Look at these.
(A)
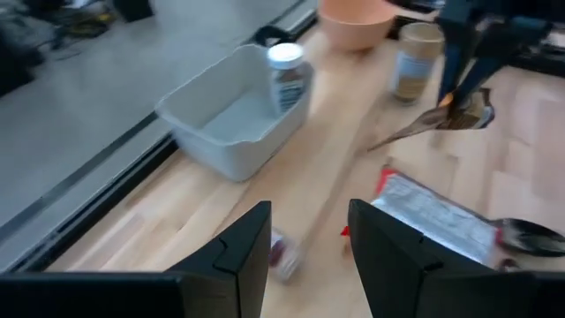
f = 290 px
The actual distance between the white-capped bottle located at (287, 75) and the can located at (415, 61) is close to 18.8 centimeters.
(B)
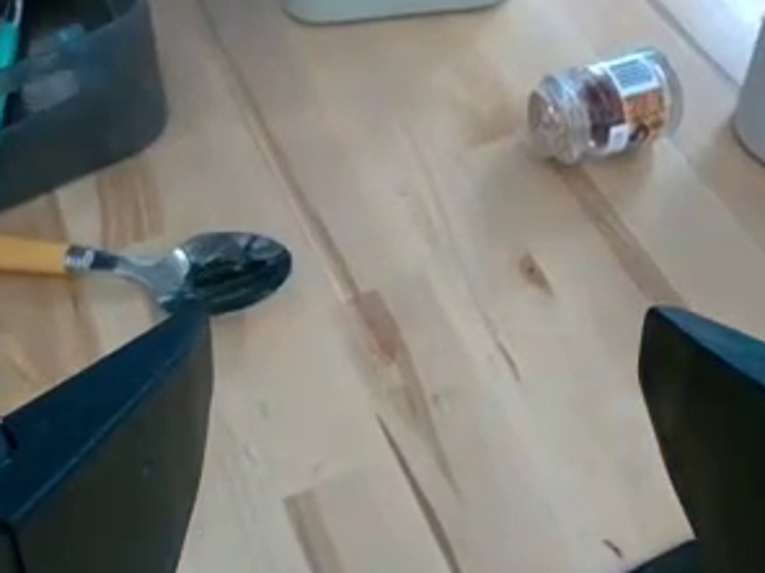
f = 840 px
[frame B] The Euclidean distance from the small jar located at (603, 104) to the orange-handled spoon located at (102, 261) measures 21.9 centimeters.
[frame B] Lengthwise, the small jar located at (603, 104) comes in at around 6.3 centimeters.
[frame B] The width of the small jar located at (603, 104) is 4.0 centimeters.
